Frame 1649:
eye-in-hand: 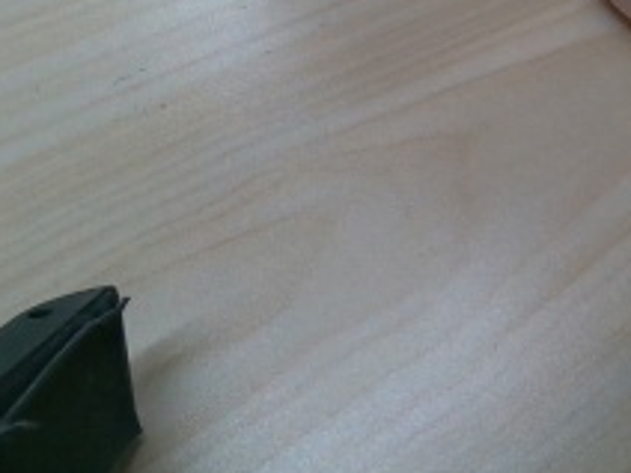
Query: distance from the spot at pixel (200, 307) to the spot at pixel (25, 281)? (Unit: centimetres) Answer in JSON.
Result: {"estimate_cm": 3.1}
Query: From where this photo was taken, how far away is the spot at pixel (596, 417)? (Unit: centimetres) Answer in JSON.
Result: {"estimate_cm": 9.4}
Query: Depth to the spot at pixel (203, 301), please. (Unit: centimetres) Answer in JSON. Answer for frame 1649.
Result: {"estimate_cm": 10.9}
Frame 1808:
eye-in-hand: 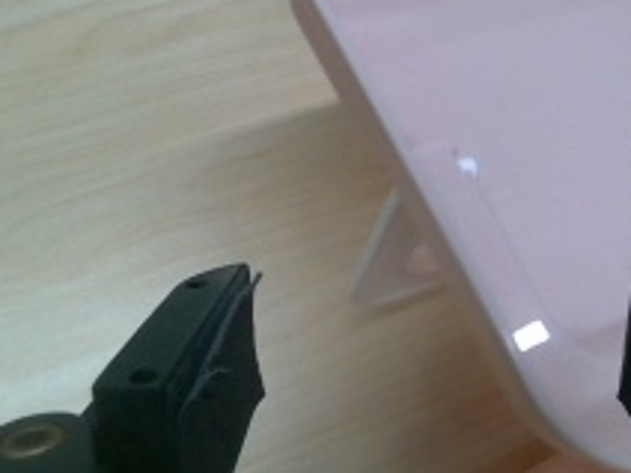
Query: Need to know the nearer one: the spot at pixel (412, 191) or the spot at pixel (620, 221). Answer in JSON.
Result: {"estimate": "spot at pixel (412, 191)"}
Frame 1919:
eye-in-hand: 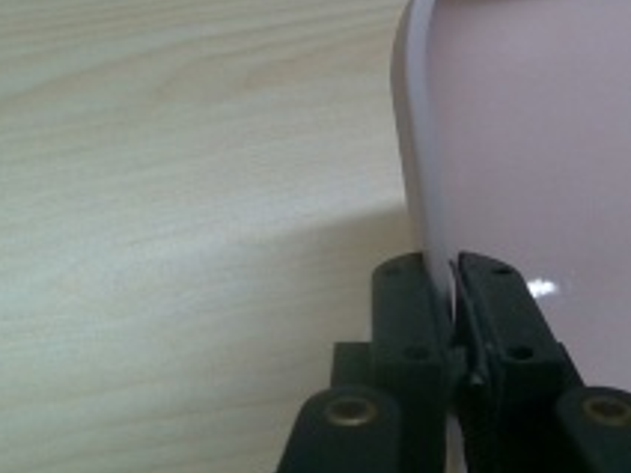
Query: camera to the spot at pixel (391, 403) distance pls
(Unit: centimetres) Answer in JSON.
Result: {"estimate_cm": 7.4}
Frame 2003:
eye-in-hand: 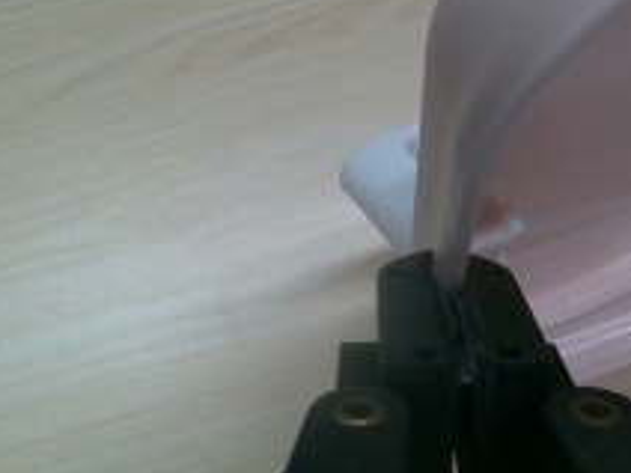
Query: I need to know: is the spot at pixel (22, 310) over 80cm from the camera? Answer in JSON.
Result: {"estimate": false}
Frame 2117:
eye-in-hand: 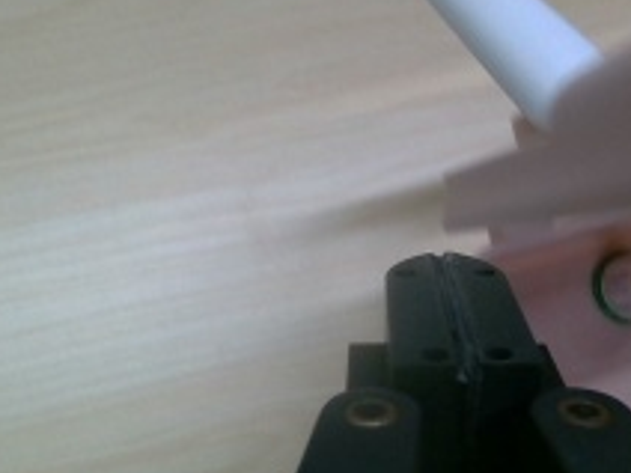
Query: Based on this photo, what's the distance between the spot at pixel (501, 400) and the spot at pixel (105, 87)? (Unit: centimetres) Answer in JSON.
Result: {"estimate_cm": 29.7}
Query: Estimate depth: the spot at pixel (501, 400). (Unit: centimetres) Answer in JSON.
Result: {"estimate_cm": 7.9}
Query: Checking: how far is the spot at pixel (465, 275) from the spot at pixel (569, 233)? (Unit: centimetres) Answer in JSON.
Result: {"estimate_cm": 25.1}
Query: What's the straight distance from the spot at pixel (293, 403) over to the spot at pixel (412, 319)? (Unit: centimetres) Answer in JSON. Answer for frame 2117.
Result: {"estimate_cm": 23.4}
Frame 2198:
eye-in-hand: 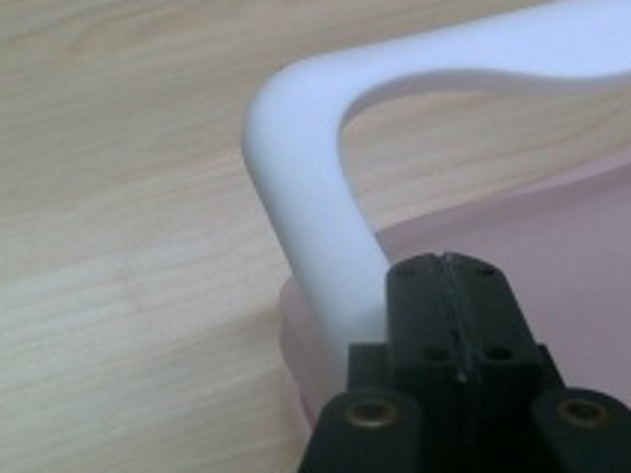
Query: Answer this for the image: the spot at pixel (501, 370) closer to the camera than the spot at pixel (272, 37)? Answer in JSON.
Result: {"estimate": true}
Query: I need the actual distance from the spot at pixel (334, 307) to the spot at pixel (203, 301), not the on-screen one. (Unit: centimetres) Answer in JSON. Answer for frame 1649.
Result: {"estimate_cm": 2.2}
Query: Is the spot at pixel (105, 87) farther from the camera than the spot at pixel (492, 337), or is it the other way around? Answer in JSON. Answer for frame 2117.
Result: {"estimate": "spot at pixel (105, 87)"}
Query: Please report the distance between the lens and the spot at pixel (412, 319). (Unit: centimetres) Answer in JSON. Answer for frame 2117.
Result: {"estimate_cm": 9.2}
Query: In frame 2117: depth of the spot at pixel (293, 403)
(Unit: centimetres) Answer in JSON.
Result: {"estimate_cm": 31.5}
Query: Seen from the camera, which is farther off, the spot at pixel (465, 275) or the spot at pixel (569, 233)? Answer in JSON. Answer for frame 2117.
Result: {"estimate": "spot at pixel (569, 233)"}
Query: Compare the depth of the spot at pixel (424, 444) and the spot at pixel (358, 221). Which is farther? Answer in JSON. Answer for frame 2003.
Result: {"estimate": "spot at pixel (358, 221)"}
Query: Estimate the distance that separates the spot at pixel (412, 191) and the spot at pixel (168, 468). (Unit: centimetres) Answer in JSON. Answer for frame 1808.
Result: {"estimate_cm": 9.0}
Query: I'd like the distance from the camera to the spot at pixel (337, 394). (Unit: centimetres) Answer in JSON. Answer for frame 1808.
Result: {"estimate_cm": 22.6}
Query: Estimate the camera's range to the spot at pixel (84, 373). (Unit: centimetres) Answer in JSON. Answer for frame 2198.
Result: {"estimate_cm": 31.4}
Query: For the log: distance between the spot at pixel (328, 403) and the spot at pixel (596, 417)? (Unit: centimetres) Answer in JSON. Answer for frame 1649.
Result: {"estimate_cm": 4.1}
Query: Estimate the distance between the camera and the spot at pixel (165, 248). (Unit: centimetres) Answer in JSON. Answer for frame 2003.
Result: {"estimate_cm": 31.7}
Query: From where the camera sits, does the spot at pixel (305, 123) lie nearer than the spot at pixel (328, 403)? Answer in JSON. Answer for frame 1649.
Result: {"estimate": false}
